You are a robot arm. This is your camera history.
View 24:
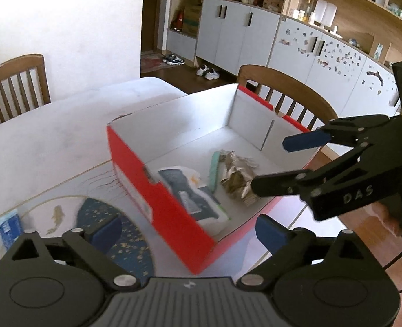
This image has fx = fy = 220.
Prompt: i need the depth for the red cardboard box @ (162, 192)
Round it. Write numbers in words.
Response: twenty-two centimetres

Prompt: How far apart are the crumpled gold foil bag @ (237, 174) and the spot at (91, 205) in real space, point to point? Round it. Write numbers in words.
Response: twenty-three centimetres

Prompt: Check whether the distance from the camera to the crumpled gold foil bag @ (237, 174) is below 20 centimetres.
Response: nope

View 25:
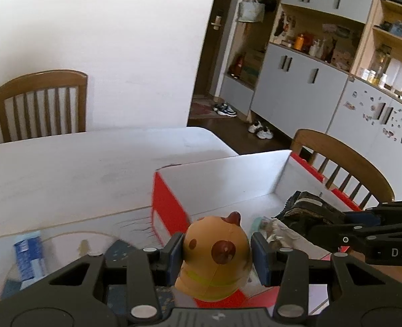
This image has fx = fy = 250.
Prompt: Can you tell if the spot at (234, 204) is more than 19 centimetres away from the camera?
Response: yep

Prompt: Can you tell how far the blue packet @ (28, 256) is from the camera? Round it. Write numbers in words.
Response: twenty-seven centimetres

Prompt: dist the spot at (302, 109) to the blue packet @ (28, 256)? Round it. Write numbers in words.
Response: two hundred thirty centimetres

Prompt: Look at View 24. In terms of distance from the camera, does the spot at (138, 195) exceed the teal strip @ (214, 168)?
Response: nope

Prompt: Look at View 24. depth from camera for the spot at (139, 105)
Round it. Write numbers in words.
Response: fifty-one centimetres

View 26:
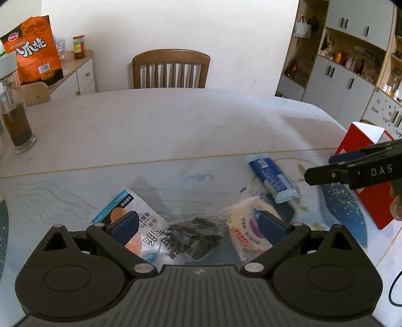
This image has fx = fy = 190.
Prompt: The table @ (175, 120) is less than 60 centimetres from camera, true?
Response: yep

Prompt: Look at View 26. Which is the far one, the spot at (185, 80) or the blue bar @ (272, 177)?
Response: the spot at (185, 80)

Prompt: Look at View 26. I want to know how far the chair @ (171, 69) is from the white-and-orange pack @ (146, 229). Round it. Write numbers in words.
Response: one hundred five centimetres

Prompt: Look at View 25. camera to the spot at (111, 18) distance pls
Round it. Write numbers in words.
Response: ninety-seven centimetres

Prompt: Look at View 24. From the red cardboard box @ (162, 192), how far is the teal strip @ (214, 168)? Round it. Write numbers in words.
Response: nineteen centimetres

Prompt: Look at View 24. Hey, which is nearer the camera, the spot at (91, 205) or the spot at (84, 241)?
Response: the spot at (84, 241)

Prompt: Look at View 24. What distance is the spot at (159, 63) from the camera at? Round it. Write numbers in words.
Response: two hundred sixty centimetres

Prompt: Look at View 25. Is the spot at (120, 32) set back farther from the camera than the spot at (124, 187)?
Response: yep

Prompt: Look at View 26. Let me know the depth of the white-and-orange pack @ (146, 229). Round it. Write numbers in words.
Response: nineteen centimetres

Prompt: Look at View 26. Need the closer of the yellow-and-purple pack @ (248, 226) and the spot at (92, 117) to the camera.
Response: the yellow-and-purple pack @ (248, 226)

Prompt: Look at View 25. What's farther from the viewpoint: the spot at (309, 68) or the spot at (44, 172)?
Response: the spot at (309, 68)

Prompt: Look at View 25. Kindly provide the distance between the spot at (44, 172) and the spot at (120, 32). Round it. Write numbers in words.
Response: eighty-seven centimetres

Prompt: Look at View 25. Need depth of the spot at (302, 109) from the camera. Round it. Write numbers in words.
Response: two hundred fourteen centimetres

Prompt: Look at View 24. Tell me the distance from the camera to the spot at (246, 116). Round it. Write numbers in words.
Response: forty-four centimetres

